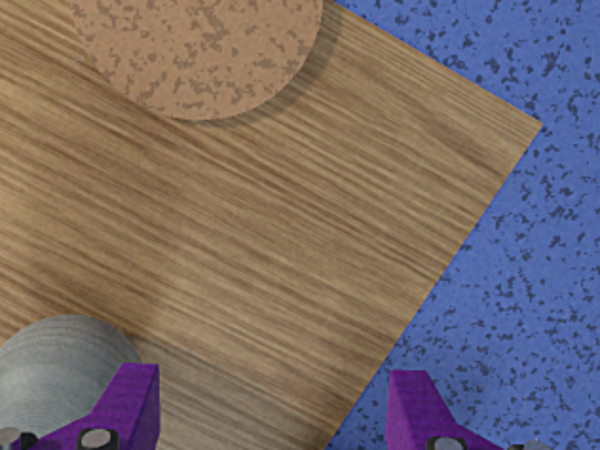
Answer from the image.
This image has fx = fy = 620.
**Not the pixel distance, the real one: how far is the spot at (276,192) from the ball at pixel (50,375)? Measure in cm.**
approx 11.4 cm

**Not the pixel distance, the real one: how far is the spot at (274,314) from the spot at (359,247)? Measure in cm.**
approx 5.0 cm

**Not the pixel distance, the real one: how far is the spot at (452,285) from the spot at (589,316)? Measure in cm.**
approx 6.7 cm

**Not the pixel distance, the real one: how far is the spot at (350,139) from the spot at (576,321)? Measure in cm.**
approx 13.9 cm

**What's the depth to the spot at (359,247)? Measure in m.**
It's about 0.283 m away.

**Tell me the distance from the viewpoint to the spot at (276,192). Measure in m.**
Looks like 0.272 m.

